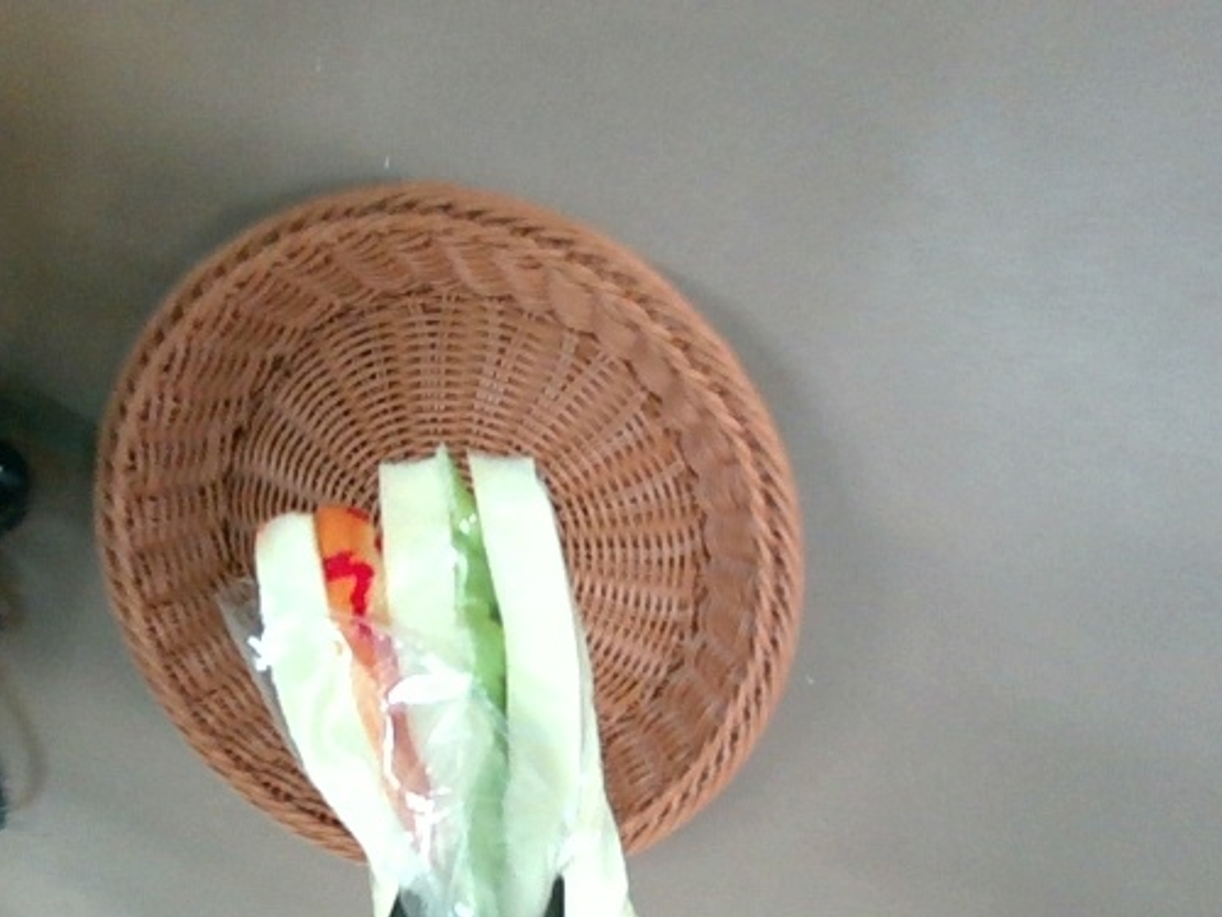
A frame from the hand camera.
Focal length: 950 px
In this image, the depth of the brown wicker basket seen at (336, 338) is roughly 0.396 meters.
